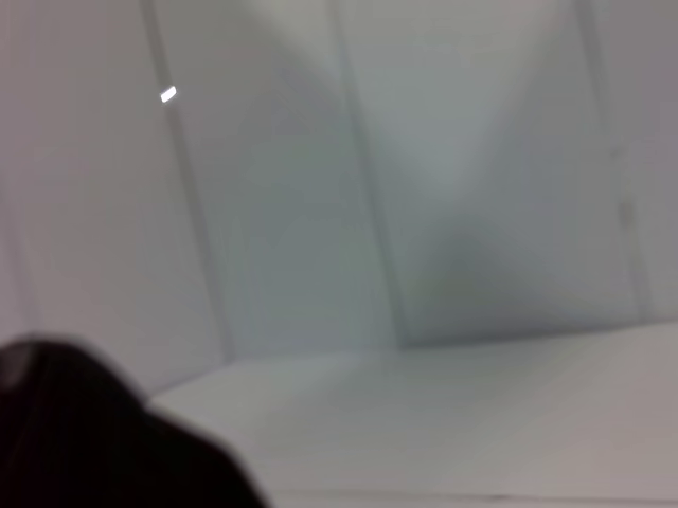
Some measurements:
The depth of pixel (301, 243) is 123 cm.
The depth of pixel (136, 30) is 122 cm.
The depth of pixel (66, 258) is 104 cm.
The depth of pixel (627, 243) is 96 cm.
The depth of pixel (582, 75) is 96 cm.
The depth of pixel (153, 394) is 110 cm.
